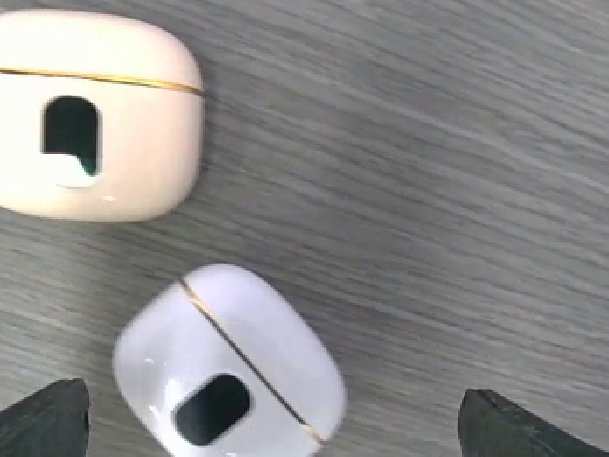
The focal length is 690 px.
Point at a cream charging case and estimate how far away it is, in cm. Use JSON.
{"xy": [76, 104], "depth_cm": 14.3}
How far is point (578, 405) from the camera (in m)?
0.191
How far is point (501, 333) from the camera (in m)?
0.185
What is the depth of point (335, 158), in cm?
17.4
